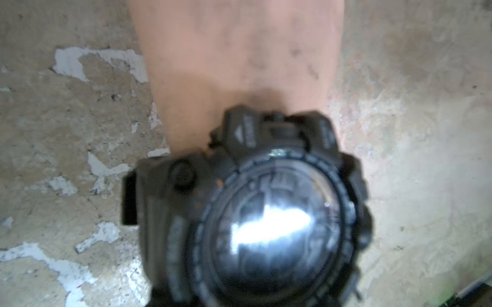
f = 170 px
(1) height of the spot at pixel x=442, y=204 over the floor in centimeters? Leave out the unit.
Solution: 0.0
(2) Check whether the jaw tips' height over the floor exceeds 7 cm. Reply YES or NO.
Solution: NO
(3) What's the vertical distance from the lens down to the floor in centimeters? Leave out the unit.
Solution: 12.2
